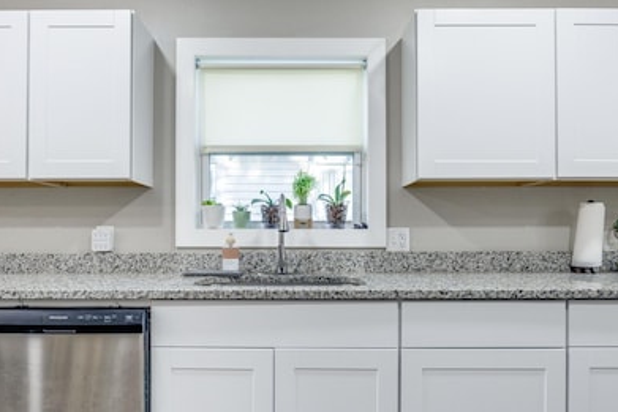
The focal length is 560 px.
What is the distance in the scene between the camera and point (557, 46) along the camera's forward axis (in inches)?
94.2

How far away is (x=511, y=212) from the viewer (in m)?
2.72

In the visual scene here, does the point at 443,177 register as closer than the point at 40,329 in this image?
No

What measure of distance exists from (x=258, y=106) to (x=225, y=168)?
339mm

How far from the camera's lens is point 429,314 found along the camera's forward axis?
203 centimetres

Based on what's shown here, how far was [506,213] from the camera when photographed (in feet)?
8.92

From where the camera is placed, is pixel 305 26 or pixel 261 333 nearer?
pixel 261 333

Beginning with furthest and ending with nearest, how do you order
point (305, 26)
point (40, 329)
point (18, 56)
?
point (305, 26) > point (18, 56) > point (40, 329)

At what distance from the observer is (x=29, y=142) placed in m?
2.24

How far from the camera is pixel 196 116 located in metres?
2.67

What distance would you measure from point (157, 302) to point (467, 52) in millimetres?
1585

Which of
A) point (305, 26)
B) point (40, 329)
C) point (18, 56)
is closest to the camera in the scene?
point (40, 329)

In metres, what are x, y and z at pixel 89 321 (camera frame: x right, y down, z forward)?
(-0.76, 0.40, 1.88)

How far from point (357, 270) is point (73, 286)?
1257 mm

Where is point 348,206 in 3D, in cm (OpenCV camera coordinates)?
(19, 0, 277)

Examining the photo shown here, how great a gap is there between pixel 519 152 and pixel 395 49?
2.51 feet

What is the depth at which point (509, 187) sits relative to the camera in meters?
2.70

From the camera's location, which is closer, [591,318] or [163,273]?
[591,318]

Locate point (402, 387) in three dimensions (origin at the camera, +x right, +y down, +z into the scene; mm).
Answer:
(332, 653, 2009)

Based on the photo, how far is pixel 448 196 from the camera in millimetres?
2704

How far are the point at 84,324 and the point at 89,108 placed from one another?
903mm

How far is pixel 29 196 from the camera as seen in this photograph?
8.47ft

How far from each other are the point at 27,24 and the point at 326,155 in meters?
1.42
